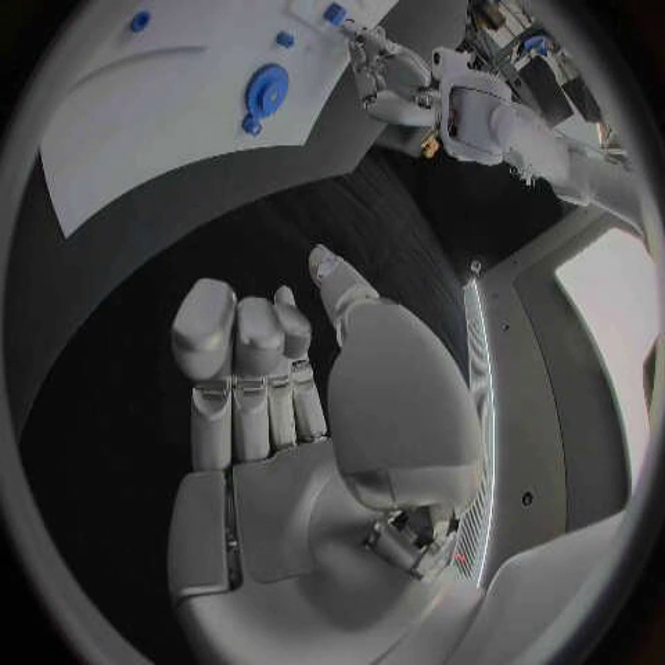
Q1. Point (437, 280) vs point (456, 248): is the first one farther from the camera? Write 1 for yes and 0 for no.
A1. 0

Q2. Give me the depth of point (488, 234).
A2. about 2.04 meters

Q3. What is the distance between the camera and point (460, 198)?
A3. about 1.93 meters

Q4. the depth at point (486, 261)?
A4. about 2.22 meters

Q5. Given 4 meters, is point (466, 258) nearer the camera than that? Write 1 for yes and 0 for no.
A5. 1

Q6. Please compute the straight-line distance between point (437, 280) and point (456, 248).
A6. about 1.01 meters

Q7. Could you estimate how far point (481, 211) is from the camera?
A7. about 1.92 meters

